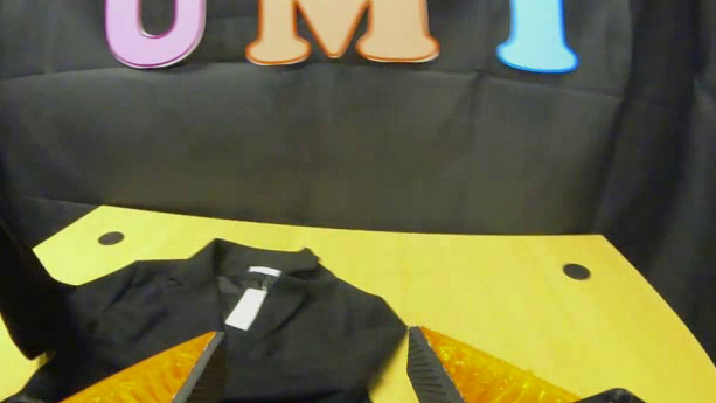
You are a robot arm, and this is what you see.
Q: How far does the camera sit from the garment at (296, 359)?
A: Approximately 37.8cm
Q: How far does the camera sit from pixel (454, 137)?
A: Approximately 69.8cm
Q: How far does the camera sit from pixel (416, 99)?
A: Approximately 67.7cm
